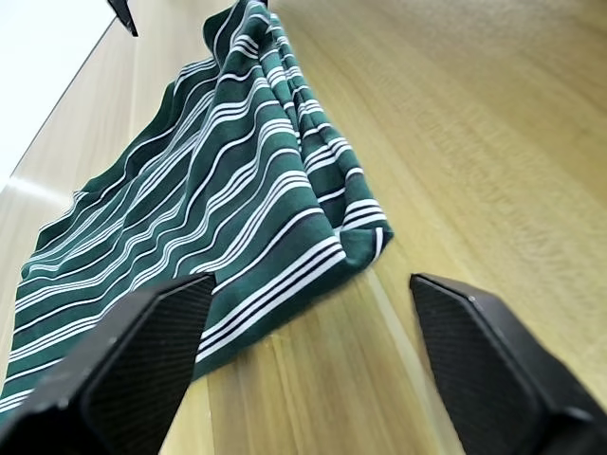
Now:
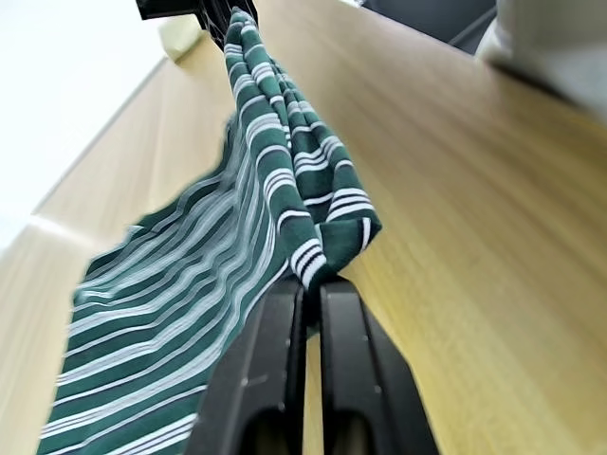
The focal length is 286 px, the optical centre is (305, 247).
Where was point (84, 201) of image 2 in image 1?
[59, 153]
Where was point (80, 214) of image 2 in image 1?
[55, 167]
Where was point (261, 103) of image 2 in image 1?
moved
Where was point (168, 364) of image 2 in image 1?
hidden
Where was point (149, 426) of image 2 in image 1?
hidden
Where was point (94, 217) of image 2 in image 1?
[69, 168]
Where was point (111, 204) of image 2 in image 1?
[86, 150]
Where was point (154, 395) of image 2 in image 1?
hidden
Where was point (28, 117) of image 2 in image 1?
out of view
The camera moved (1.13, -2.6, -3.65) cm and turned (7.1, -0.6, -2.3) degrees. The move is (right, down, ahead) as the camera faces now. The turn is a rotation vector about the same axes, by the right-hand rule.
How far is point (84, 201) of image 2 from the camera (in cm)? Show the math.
Match in image 1: (59, 153)
Lens distortion: small
Without the rotation = (59, 153) rotated by (-7.1, 0.6, 2.3) degrees = (75, 182)
Shift in y = 182 - 201 = -19 px
Pixels from centre = 182 - 247 = -65 px
Depth = (focal length · move down - pixels from centre · move ahead) / shift = (286 · (-2.6) - (-65) · (-3.65)) / (-19) = (-743.6 - 237.25) / (-19) = -980.85 / (-19) = 51.6 cm
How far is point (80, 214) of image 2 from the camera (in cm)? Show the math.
Match in image 1: (55, 167)
Lens distortion: small
Without the rotation = (55, 167) rotated by (-7.1, 0.6, 2.3) degrees = (70, 195)
Shift in y = 195 - 214 = -19 px
Pixels from centre = 195 - 247 = -52 px
Depth = (focal length · move down - pixels from centre · move ahead) / shift = (286 · (-2.6) - (-52) · (-3.65)) / (-19) = (-743.6 - 189.8) / (-19) = -933.4 / (-19) = 49.1 cm
